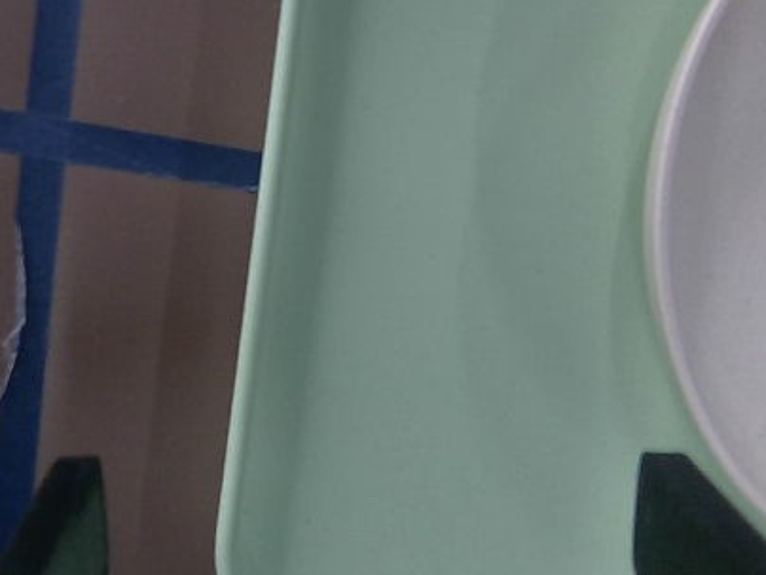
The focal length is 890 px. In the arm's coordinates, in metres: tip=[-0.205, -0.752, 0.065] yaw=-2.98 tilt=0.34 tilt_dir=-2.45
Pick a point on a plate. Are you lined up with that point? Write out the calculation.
Plate: at (723, 291)
Spot straight below the gripper: (281, 413)
Gap right in the picture ≈ 0.123 m
Gap up in the picture ≈ 0.028 m
Picture right, in the arm's axes = (cos(yaw), sin(yaw)) = (cos(-2.98), sin(-2.98)) = (-0.987, -0.161)
Picture up, in the arm's axes = (-sin(yaw), cos(yaw)) = (0.161, -0.987)
Move = gap right × picture right + gap up × picture up = 0.123 × (-0.987, -0.161) + 0.028 × (0.161, -0.987) = (-0.117, -0.047) m
New position = tip + move = (-0.205, -0.752) + (-0.117, -0.047) = (-0.322, -0.799) m
Distance to move = √((-0.117)² + (-0.047)²) = 0.126 m
Lined up (within 0.02 m)? 0.126 ≥ 0.02, so no
